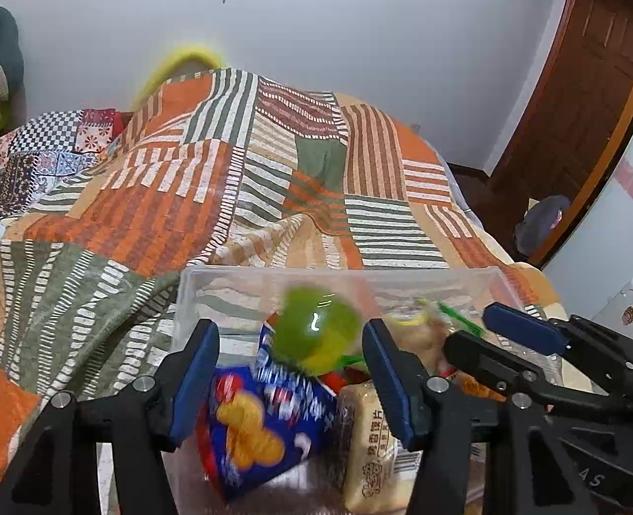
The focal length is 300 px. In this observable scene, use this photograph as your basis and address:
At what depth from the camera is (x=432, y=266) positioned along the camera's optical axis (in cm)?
38.0

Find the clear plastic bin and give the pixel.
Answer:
[193,318]

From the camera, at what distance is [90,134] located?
578 mm

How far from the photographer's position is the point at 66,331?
0.15 meters

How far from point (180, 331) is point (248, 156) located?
0.33 meters

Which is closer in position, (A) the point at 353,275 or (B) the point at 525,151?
(A) the point at 353,275

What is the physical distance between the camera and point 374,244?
1.384 ft

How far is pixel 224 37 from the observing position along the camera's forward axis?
3.298ft

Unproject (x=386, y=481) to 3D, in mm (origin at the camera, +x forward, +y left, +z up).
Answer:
(124, -39, -117)

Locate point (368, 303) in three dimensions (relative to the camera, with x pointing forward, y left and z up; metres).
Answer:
(0.199, -0.035, -0.031)

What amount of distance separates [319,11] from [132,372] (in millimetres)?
1454

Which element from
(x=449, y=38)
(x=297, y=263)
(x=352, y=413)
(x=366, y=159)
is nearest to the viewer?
(x=352, y=413)

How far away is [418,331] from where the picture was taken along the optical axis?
0.592 feet

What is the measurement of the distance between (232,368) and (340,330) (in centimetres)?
6.2

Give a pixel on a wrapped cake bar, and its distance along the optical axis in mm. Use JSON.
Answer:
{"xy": [370, 446], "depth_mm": 132}

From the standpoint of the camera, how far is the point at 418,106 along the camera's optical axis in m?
1.55

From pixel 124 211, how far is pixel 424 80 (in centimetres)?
169.4

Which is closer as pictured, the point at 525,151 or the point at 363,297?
the point at 363,297

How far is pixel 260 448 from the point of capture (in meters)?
0.12
